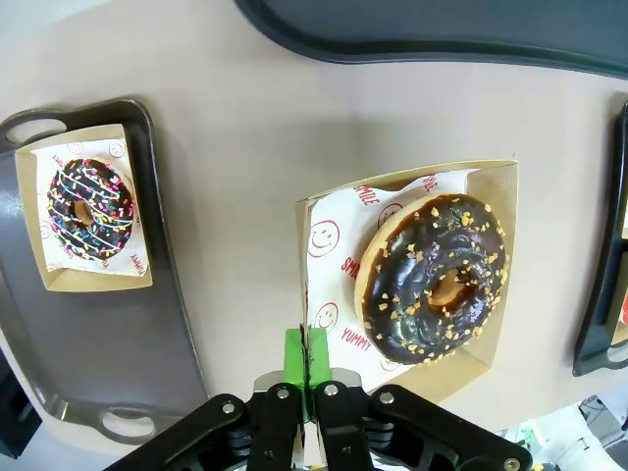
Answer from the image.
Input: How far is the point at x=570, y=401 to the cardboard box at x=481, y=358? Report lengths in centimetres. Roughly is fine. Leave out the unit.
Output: 45
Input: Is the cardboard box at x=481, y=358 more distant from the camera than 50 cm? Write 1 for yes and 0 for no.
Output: 0
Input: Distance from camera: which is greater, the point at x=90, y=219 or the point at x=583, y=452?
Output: point at x=583, y=452
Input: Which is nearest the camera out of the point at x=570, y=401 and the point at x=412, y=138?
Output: point at x=412, y=138
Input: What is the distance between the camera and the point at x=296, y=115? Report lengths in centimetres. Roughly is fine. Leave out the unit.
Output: 29
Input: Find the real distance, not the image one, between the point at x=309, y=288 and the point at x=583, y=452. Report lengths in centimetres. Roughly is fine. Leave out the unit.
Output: 79
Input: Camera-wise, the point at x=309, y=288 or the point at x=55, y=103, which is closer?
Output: point at x=309, y=288
